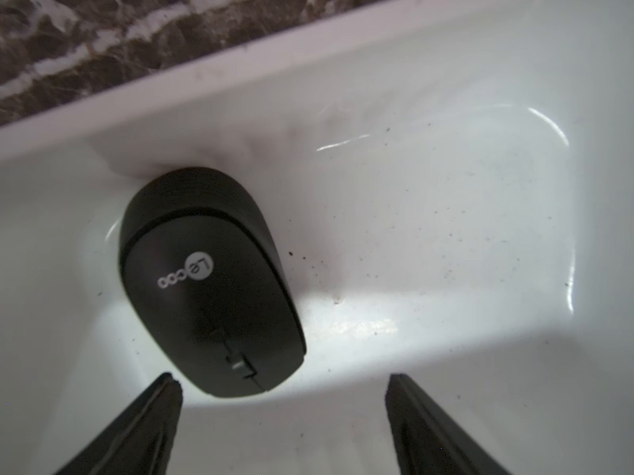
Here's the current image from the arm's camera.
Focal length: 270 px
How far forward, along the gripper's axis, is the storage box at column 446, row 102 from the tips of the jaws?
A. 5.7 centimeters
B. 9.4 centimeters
A
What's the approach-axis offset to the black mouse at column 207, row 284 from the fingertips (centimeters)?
1.3 centimeters
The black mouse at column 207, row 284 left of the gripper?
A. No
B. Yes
B
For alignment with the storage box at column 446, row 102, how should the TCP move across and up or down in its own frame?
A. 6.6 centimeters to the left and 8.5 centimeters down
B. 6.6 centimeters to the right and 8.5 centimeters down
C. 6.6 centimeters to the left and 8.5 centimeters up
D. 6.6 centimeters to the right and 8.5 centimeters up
D
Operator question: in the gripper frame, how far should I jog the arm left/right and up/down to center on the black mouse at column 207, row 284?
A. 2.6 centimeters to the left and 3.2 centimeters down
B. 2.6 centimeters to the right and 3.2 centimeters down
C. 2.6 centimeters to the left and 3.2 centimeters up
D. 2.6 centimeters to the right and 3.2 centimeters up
C
